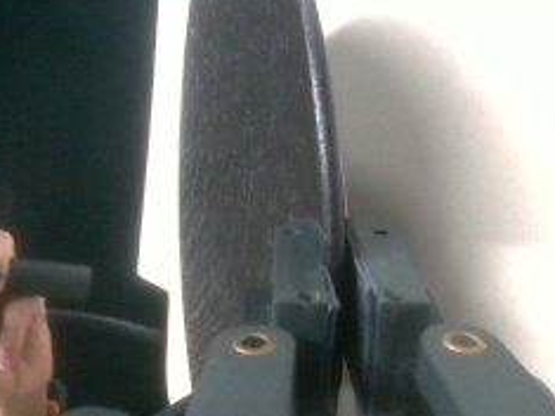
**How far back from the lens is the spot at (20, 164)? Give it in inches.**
~41.4 in

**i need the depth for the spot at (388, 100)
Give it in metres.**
~0.180 m

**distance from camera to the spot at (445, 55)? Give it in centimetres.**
~15.4 cm

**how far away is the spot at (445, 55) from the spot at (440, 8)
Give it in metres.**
~0.015 m

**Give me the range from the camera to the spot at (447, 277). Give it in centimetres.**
~15.3 cm

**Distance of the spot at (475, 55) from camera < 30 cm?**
Yep

